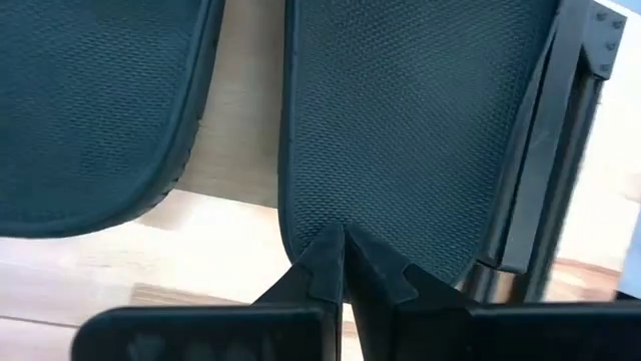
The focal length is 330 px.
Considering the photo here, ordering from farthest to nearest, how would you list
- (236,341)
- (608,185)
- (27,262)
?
(608,185)
(27,262)
(236,341)

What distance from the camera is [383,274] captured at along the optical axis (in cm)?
7.0

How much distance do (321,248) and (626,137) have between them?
405 millimetres

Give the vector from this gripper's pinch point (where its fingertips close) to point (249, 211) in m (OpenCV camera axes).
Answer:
(-0.066, 0.006, 0.153)

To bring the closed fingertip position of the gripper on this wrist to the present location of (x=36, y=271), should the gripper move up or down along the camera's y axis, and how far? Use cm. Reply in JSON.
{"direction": "down", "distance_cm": 4.7}

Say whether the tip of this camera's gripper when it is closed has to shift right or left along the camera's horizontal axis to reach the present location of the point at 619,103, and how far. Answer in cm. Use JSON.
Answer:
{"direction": "right", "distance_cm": 29.0}

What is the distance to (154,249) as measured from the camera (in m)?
0.249

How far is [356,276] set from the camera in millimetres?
88

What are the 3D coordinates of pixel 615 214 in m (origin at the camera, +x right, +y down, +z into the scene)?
(0.308, 0.035, 0.334)

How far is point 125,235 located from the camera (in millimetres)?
244

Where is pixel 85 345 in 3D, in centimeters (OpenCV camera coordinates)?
(-2.6, 1.8, 3.5)

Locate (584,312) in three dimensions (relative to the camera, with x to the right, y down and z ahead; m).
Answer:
(0.029, 0.014, 0.035)

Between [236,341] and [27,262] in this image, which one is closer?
[236,341]

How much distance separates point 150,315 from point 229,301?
25.0cm

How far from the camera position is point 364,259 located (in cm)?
8.0

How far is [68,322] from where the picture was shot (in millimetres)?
240

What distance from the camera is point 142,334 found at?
0.113 ft

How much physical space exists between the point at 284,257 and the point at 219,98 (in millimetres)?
137

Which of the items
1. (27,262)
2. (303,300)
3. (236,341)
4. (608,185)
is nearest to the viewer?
(236,341)

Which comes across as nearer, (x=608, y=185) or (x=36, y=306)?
(x=36, y=306)

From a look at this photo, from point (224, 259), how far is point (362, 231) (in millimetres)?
193

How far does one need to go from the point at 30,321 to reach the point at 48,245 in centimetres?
5.7

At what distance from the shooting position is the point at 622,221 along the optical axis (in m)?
0.337

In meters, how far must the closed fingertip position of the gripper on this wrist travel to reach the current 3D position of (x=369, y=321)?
0.034

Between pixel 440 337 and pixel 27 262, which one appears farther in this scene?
pixel 27 262

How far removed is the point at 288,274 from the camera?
0.069m

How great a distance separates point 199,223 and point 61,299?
0.369 feet
